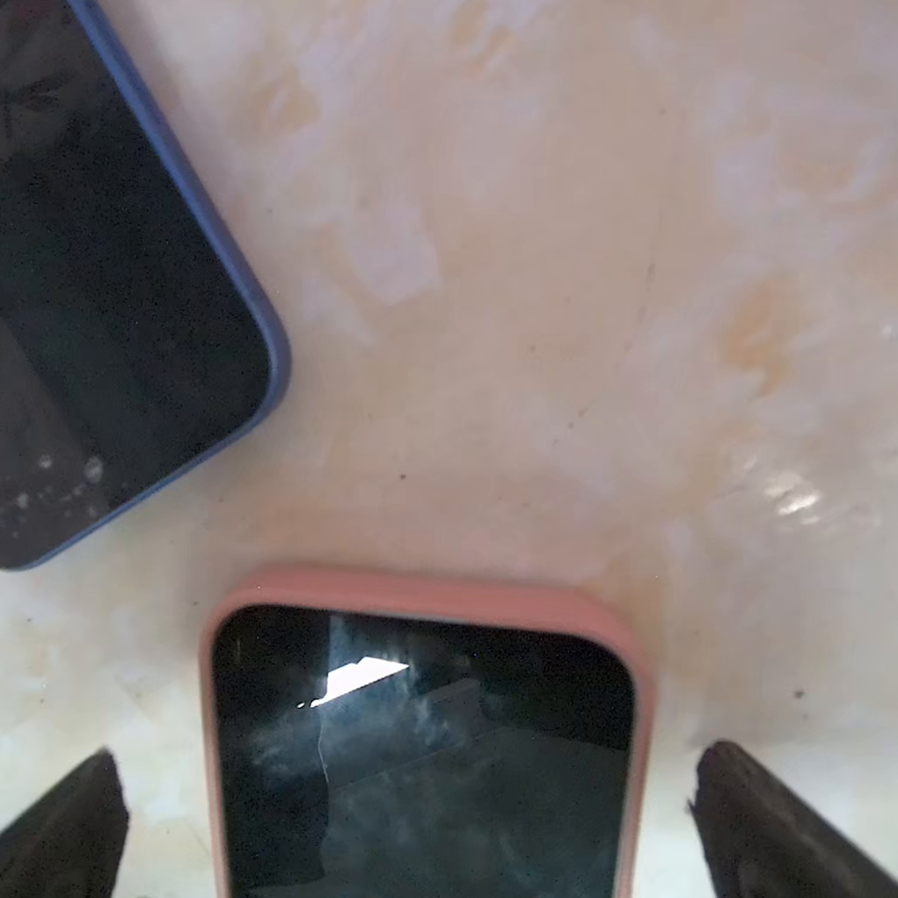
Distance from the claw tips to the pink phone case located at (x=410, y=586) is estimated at 3 cm.
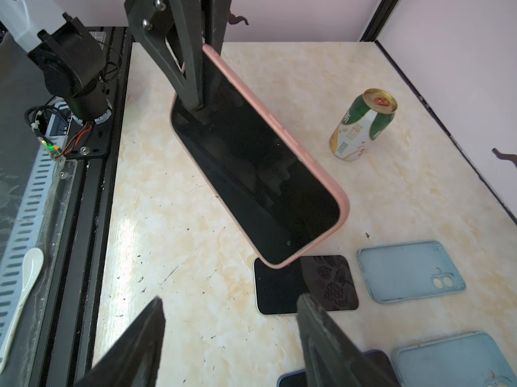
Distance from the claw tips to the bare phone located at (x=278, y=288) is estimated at 23 cm.
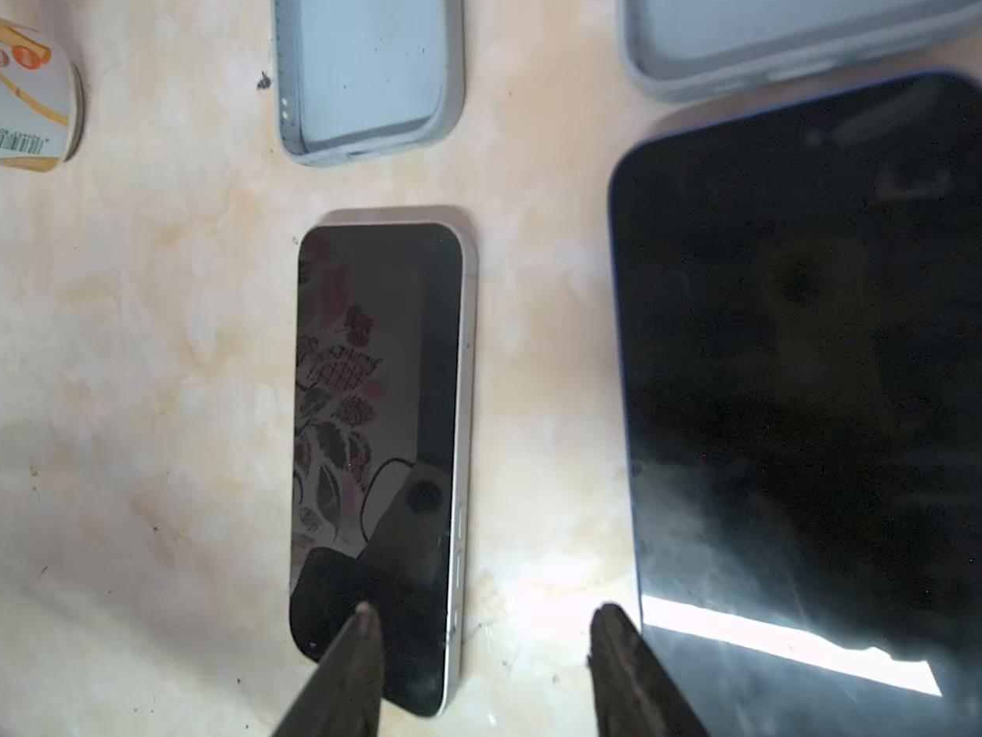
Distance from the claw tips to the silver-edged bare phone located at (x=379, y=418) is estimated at 9 cm.
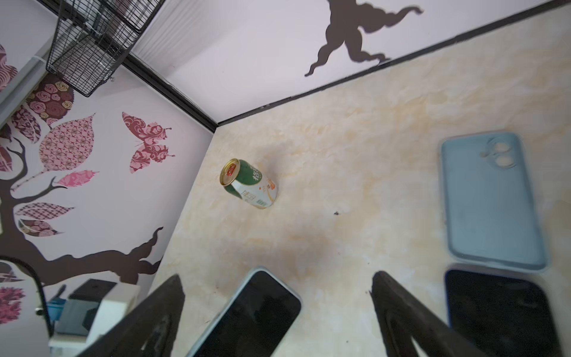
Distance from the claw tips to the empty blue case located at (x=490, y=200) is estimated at 28 cm.
